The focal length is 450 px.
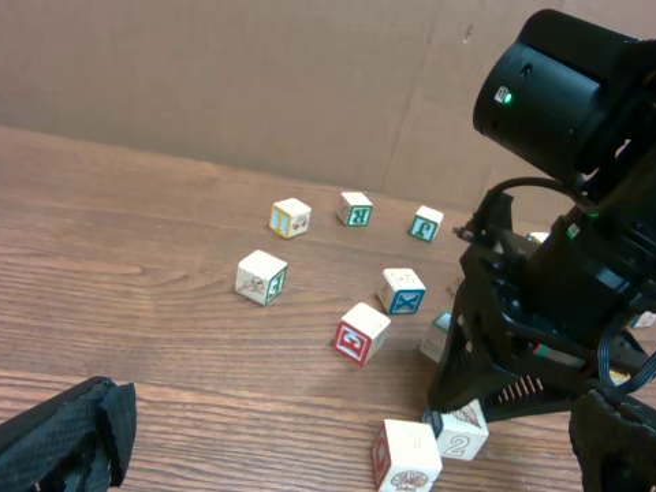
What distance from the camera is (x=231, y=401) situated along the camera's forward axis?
0.938ft

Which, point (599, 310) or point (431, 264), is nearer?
point (599, 310)

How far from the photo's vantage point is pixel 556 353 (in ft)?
0.711

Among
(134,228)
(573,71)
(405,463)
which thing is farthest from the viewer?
(134,228)

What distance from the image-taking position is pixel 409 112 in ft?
1.904

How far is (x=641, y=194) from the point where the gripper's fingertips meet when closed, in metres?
0.169

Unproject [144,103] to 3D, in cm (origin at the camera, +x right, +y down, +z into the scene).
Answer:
(-23.6, -18.4, 57.4)

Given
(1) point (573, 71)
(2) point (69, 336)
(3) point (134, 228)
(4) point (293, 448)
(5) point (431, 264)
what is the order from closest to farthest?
1. (1) point (573, 71)
2. (4) point (293, 448)
3. (2) point (69, 336)
4. (3) point (134, 228)
5. (5) point (431, 264)

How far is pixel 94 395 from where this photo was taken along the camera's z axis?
0.282 feet

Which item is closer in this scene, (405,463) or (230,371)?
(405,463)

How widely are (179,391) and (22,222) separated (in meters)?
0.240

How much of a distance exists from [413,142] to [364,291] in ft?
0.886

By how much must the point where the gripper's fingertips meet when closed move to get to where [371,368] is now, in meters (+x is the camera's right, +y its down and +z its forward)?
(0.032, 0.059, 0.243)

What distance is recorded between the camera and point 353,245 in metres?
0.492

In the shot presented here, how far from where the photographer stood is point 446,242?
1.804ft

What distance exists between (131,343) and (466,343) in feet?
0.735

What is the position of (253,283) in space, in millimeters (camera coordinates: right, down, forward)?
(-61, 31, 364)

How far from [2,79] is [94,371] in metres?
0.474

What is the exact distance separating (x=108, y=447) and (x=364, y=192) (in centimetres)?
56.9

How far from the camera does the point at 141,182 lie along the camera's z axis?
508mm

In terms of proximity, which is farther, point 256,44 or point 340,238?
point 256,44

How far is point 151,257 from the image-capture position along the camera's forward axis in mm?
394

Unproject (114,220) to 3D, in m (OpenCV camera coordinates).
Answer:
(-0.206, -0.024, 0.432)

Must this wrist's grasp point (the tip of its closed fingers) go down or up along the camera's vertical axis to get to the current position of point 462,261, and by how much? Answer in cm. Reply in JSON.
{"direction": "up", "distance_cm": 2.5}

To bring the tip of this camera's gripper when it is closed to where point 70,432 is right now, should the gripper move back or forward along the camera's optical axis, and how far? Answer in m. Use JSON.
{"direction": "back", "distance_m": 0.017}

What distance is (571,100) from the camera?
0.664 ft

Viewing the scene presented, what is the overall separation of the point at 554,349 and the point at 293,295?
0.228m
